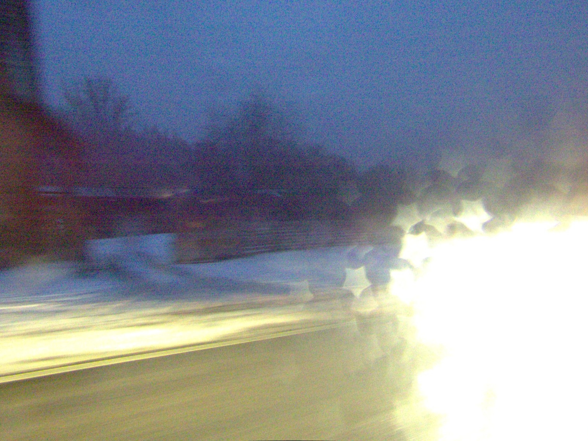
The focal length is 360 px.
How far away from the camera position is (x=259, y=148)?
25236 millimetres

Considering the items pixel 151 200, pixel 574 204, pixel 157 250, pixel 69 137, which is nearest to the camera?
pixel 69 137

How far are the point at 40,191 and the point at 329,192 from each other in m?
34.0

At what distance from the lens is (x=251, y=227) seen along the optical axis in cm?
1679

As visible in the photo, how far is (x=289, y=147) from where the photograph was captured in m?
25.2

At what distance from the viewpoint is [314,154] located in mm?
46120

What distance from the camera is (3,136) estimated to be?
10249 millimetres

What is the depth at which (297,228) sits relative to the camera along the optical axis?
18.2 metres

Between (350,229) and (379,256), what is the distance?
25.1ft

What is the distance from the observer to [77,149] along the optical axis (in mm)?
12489

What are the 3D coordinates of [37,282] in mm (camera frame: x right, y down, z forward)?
(-5491, 1266, 7757)

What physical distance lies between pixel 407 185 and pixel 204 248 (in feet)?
53.4

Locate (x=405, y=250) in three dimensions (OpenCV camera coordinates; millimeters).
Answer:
(4381, 1107, 14099)

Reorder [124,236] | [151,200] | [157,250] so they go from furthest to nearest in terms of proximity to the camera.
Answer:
[151,200] > [124,236] > [157,250]

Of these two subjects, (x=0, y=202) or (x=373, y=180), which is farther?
(x=373, y=180)

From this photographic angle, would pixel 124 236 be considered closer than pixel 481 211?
No

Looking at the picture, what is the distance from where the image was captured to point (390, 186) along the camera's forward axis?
27070mm

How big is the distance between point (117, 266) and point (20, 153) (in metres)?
5.16

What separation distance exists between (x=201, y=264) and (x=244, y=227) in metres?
3.97

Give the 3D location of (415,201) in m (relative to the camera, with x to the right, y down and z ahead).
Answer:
(8.77, -1.34, 26.14)

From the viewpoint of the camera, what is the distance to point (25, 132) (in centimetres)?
1366

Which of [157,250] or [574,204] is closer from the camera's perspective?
[157,250]

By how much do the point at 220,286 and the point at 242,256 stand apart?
7.63 metres
